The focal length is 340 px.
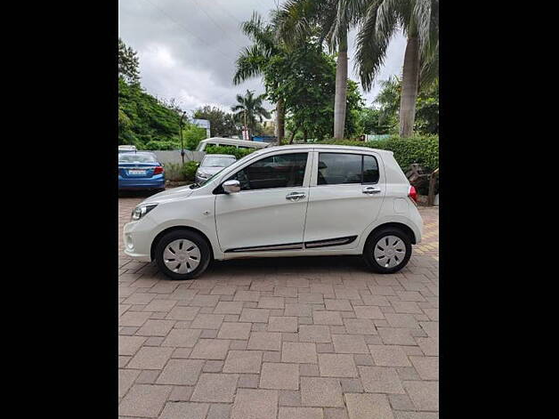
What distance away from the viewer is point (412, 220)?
431 centimetres

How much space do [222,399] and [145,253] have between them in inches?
93.1

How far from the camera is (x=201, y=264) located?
409 cm

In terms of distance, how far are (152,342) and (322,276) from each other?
220 centimetres

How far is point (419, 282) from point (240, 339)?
245 centimetres

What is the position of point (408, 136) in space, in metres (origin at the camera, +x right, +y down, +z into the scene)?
(4.03, -2.28, 10.66)

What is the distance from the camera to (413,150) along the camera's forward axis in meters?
10.2

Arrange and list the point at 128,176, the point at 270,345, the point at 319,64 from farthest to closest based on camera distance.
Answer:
the point at 319,64, the point at 128,176, the point at 270,345

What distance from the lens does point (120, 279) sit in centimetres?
421

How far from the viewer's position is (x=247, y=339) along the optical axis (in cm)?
282

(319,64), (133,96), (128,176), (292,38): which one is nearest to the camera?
(128,176)

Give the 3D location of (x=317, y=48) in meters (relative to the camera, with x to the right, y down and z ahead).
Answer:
(1.59, -6.79, 14.34)

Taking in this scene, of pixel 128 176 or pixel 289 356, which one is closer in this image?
pixel 289 356

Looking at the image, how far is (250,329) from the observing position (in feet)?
9.81

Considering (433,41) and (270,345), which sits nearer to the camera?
(270,345)

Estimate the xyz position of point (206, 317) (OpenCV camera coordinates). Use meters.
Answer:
(-0.69, 1.02, 3.22)

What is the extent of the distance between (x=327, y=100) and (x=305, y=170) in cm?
1224

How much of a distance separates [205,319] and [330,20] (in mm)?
12127

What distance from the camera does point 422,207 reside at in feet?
31.1

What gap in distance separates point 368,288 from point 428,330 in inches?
37.8

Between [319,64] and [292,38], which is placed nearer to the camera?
[292,38]

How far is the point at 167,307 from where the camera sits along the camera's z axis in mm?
3428

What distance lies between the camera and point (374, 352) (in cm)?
265
